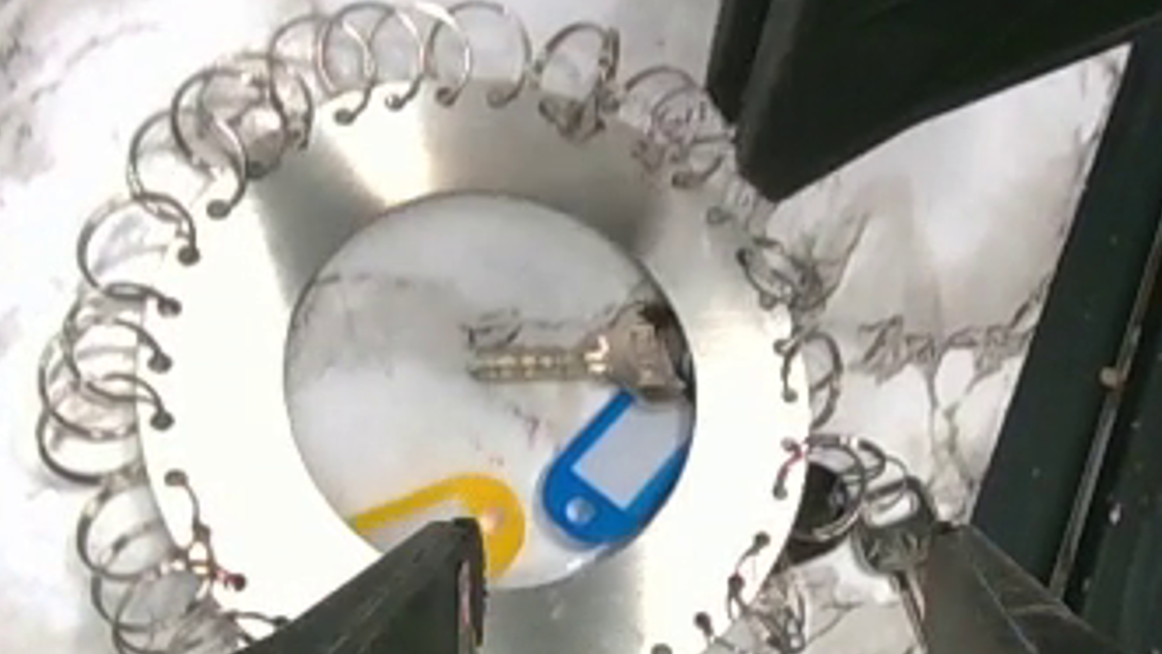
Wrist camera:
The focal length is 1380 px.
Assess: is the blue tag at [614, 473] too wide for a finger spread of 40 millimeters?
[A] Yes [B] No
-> B
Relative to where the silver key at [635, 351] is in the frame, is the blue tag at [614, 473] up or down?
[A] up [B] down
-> B
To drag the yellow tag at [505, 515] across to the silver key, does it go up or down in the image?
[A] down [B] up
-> B
